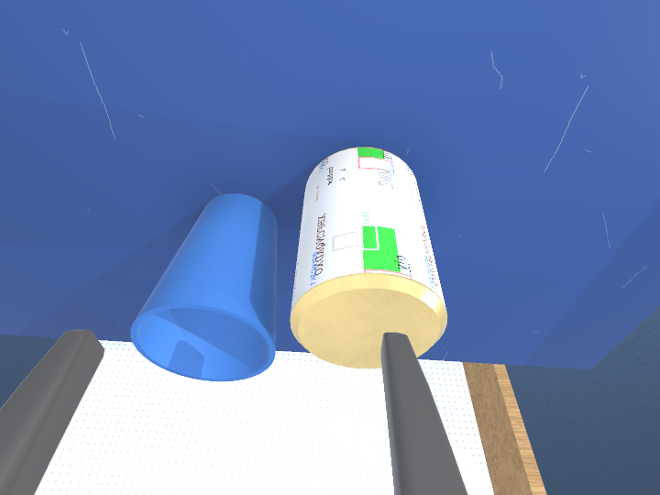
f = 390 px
The can at pixel [364, 261] lies at roughly 167 mm from the camera.
Point [418, 171] lies at roughly 250 mm from the camera.
The cup at pixel [219, 281] lies at roughly 199 mm from the camera.
Point [122, 41] lies at roughly 201 mm from the camera.
Point [219, 9] lies at roughly 190 mm from the camera.
